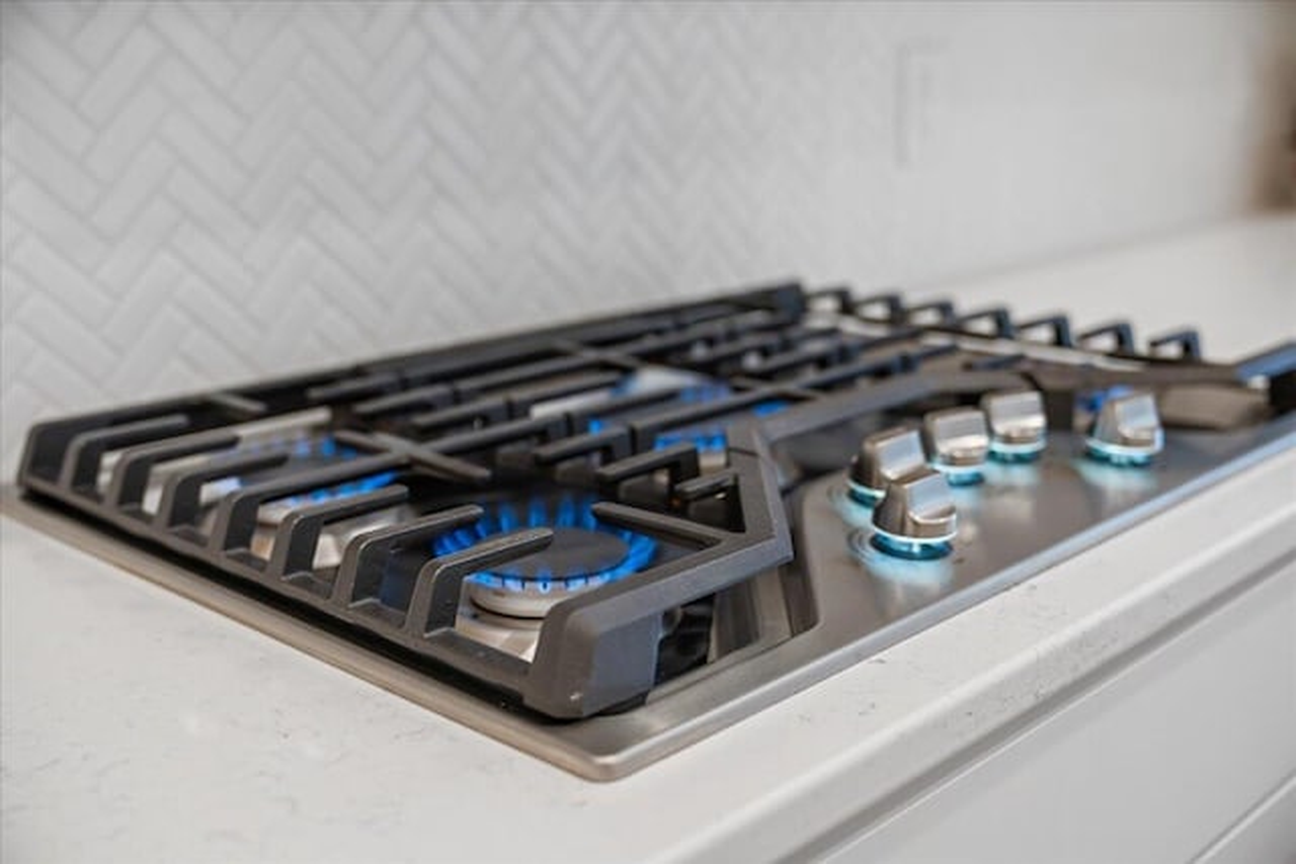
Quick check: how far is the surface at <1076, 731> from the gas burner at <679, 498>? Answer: Around 0.8 ft
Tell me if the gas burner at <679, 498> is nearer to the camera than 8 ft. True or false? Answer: True
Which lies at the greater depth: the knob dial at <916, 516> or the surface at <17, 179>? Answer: The surface at <17, 179>
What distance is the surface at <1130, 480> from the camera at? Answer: Around 4.4 ft
